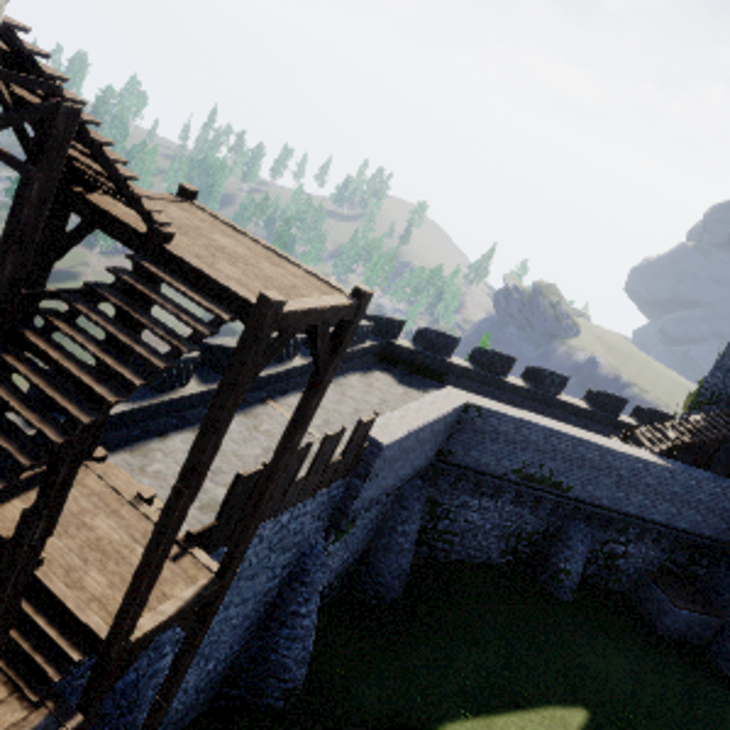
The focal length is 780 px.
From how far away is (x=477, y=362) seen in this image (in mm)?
35344

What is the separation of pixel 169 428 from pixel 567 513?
20719 mm

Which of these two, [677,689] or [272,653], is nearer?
[272,653]

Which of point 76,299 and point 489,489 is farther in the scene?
point 489,489

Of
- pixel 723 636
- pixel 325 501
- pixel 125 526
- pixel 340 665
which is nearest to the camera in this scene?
pixel 125 526

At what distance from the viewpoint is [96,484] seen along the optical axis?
592 inches

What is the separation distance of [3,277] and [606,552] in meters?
33.0

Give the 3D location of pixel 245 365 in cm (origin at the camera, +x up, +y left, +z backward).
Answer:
(2, 160, -1005)

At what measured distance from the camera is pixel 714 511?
36.6 metres

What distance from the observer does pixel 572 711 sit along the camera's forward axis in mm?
28122

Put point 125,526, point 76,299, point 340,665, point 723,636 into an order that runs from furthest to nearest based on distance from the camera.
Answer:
1. point 723,636
2. point 340,665
3. point 125,526
4. point 76,299

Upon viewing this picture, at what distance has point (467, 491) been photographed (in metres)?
32.6

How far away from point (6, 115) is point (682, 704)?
32.3 m

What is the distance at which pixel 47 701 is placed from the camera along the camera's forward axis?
36.4 feet

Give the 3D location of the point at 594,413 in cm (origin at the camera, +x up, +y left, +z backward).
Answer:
(-210, -1022, -3748)

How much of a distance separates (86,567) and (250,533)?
285cm

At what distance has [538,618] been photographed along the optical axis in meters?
32.7

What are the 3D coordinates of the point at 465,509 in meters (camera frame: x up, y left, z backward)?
(-5.76, -3.84, -33.02)

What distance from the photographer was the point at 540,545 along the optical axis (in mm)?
35193

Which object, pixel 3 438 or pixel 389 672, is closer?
pixel 3 438

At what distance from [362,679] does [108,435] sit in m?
14.1

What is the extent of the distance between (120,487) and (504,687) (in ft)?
59.4

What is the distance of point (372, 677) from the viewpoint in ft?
88.7
